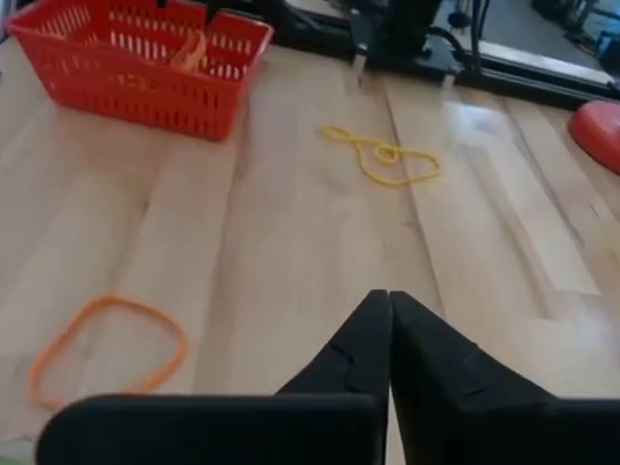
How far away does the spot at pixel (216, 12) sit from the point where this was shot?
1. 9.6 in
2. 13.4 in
2
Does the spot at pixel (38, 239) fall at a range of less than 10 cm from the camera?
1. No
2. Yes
1
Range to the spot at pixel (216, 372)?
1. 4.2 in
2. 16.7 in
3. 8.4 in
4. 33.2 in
3
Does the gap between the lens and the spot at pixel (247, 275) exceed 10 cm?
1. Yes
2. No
1
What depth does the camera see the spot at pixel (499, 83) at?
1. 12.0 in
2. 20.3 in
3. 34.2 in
2
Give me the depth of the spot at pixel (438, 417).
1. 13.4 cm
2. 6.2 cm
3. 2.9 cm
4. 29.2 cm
2
